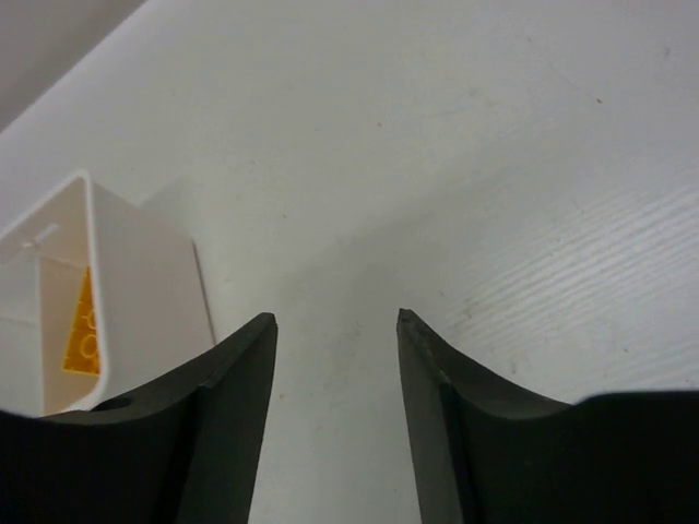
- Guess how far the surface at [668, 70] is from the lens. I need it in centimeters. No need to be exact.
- 21 centimeters
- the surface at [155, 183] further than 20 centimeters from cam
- Yep
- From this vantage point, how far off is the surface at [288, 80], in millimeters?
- 329 millimeters
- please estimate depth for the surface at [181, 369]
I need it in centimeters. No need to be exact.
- 10 centimeters
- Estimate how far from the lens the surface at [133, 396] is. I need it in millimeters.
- 80 millimeters
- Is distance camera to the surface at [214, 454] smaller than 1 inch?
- Nope
